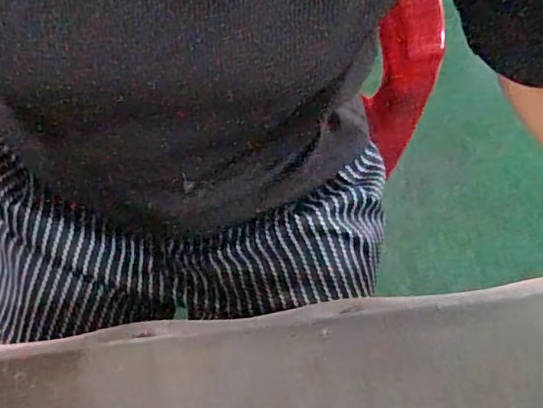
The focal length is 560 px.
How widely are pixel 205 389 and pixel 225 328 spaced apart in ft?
0.134

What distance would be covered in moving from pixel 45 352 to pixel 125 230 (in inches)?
5.67

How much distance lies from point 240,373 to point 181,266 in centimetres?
15.2

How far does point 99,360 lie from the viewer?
35.7cm

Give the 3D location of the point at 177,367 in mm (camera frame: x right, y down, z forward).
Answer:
(-62, 108, 359)

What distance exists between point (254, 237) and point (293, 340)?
131 millimetres

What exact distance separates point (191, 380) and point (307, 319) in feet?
0.282

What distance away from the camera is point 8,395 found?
13.59 inches

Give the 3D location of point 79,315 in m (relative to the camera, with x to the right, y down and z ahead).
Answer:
(-0.170, 0.099, 0.478)

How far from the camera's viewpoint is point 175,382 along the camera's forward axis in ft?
1.167

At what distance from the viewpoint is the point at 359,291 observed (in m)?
0.500

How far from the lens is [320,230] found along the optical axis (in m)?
0.479

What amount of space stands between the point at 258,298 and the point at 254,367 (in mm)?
124

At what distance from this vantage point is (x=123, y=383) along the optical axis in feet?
1.158

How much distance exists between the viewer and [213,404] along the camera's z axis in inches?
13.88

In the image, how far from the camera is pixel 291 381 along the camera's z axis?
14.07 inches

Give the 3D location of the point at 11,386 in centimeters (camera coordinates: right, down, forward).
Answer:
(-16.8, 11.8, 34.7)

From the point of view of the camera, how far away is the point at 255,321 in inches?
14.61
